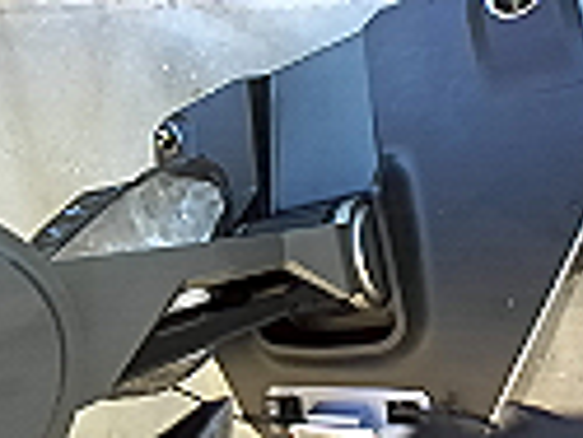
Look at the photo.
Is the spot at (76, 286) nearer to the point the photo was taken from than the spot at (2, 267)?
A. No
B. Yes
A.
Find the real distance, not the image one, between the spot at (76, 286) and the spot at (426, 384).
A. 0.754 m
B. 1.538 m
C. 3.137 m
D. 0.370 m
D.
how far away is the spot at (44, 202) from the camera in this shot
A. 1.397 m
B. 0.881 m
C. 2.215 m
D. 3.512 m
A.
Length of the straight line joining the spot at (44, 202) and the spot at (431, 123)?
A. 0.937 m
B. 1.338 m
B.
What's farther from the viewpoint: the spot at (324, 188) or the spot at (160, 39)?
A. the spot at (160, 39)
B. the spot at (324, 188)
A.
How far into the scene is the spot at (431, 123), counting from the camera?
A. 0.314 m
B. 0.460 m
C. 0.675 m
D. 0.989 m
B.
Where along the depth axis is the spot at (426, 384), counting from the camera?
A. 0.093 m
B. 0.441 m
C. 0.203 m
B.
